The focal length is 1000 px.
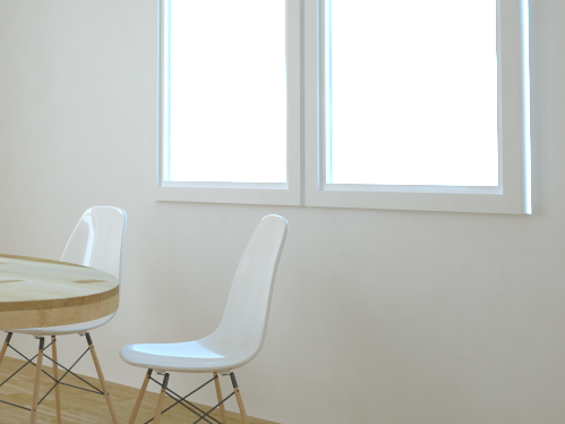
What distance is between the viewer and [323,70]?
4.02 m

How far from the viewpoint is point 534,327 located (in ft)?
11.5

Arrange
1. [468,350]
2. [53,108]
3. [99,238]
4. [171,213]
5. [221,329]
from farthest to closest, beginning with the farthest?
[53,108], [171,213], [99,238], [468,350], [221,329]

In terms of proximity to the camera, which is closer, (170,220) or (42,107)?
(170,220)

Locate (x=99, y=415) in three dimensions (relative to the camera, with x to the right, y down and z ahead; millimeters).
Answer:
(-783, 862, 4310)

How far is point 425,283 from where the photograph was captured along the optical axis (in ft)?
12.4

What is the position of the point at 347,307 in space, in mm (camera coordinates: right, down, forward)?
(246, 369, 4023)

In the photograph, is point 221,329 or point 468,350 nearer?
point 221,329

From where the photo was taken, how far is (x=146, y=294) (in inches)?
189

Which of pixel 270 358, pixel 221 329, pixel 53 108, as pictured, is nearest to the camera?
pixel 221 329

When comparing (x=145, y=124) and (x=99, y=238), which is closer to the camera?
(x=99, y=238)

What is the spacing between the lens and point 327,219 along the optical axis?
4.07m

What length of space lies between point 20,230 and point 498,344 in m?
2.88

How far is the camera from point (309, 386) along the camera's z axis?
4.16 meters

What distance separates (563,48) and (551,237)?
2.06ft

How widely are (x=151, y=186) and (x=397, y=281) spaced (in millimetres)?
1378

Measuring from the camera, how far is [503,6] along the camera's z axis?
3477 mm

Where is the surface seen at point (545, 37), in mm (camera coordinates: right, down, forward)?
(879, -588, 3439)

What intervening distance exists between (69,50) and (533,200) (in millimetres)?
2678

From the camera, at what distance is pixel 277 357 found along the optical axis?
168 inches

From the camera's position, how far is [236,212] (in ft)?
14.4

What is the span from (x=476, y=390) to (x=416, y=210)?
66cm

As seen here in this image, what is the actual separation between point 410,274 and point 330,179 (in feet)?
1.68
